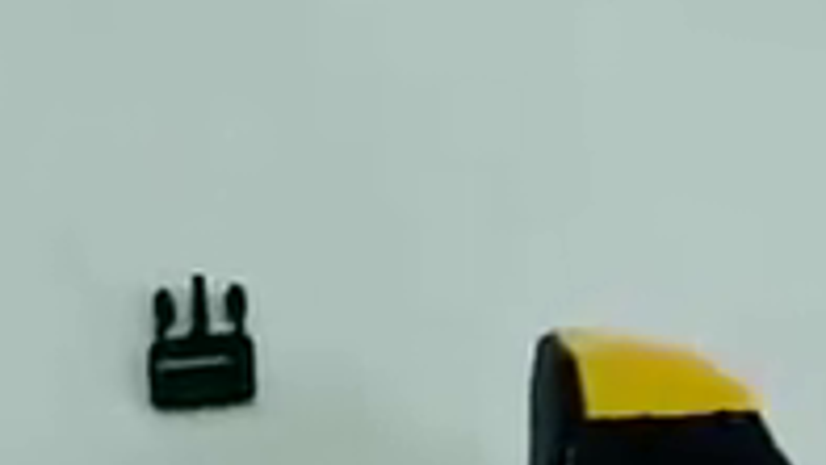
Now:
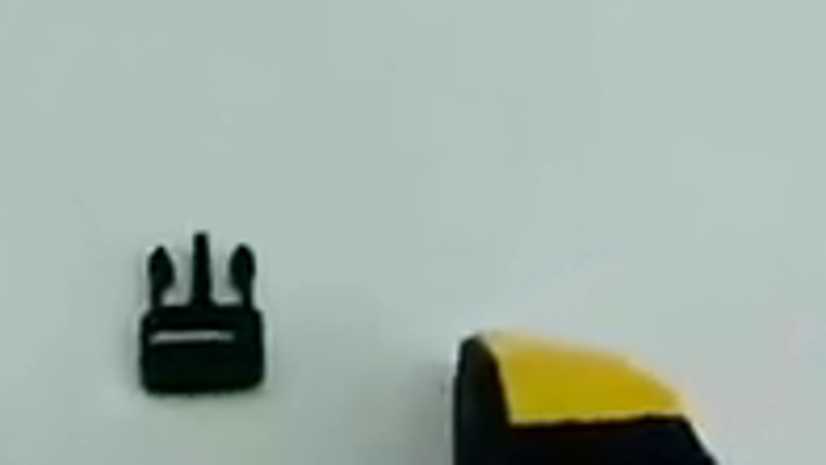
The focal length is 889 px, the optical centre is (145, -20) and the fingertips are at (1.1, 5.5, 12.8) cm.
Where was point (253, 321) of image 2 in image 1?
[245, 347]
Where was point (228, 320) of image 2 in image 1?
[223, 347]
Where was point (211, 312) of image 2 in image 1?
[209, 341]
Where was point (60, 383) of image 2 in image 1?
[71, 412]
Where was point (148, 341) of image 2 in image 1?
[155, 370]
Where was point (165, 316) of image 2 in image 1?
[169, 347]
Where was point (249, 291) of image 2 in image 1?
[241, 321]
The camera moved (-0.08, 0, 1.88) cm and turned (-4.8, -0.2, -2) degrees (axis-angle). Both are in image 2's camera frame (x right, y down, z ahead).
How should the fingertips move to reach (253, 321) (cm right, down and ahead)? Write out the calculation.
Same point in image 1: (245, 347)
Lens distortion: too large to triangulate
Depth by eye: about 13.5 cm
Right of the camera: about 1.7 cm
Down from the camera: about 5.5 cm
Offset = (right, down, depth) - fingertips = (1.7, 5.5, 13.5) - (1.1, 5.5, 12.8) = (0.6, 0.0, 0.7) cm
Between the fingers? maybe
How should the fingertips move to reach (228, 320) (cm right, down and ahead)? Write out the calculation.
Same point in image 1: (223, 347)
Lens distortion: too large to triangulate
Depth by eye: about 13.5 cm
Right of the camera: about 1.3 cm
Down from the camera: about 5.5 cm
Offset = (right, down, depth) - fingertips = (1.3, 5.5, 13.5) - (1.1, 5.5, 12.8) = (0.2, 0.0, 0.7) cm
Between the fingers? maybe
